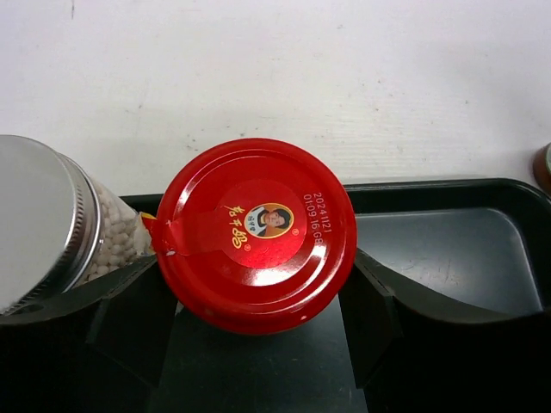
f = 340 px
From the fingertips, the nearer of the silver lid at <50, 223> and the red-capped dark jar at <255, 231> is the red-capped dark jar.
